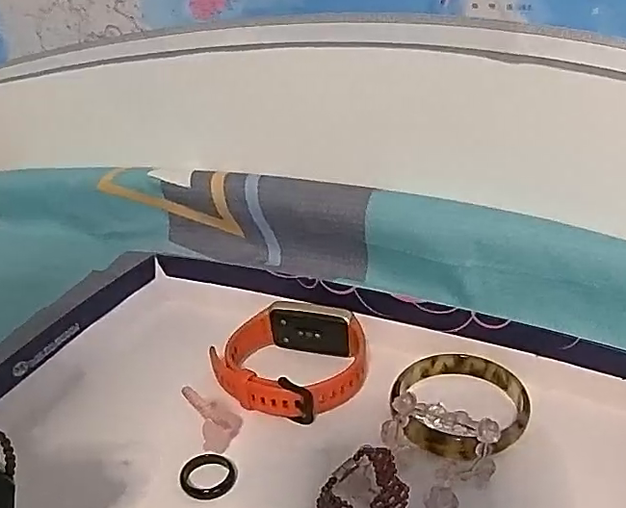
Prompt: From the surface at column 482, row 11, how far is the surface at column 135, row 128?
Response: 11 in.

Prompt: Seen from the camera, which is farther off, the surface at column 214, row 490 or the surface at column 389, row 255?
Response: The surface at column 389, row 255.

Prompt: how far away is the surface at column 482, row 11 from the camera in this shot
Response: 12 in.

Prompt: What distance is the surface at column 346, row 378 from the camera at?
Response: 10 in.

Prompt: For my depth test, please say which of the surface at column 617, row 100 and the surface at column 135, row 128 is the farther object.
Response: The surface at column 135, row 128.

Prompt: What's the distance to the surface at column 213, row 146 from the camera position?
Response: 17 in.

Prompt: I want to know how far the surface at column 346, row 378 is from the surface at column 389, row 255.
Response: 5 in.

